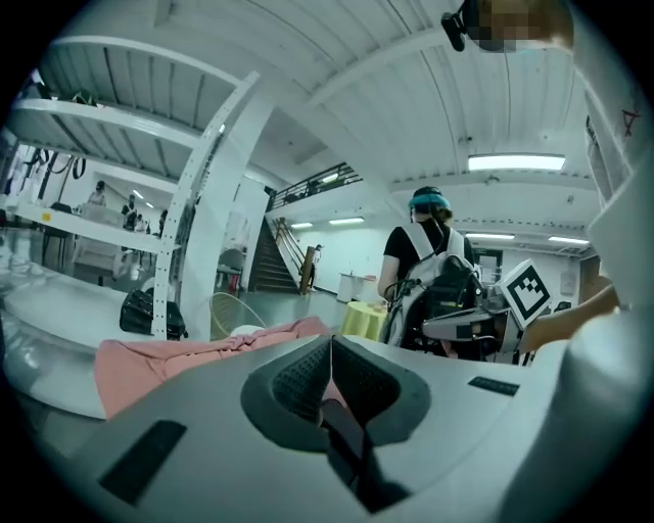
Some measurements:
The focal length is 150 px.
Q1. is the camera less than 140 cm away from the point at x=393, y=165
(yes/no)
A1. No.

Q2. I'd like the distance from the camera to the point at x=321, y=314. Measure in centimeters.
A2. About 252.5 cm.

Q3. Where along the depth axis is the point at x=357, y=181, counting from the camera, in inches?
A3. About 129.2 in.

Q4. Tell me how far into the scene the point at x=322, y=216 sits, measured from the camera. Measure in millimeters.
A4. About 4924 mm.

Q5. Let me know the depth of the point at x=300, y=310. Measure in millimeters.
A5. About 2552 mm.

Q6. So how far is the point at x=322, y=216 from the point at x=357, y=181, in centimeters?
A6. About 188.7 cm.

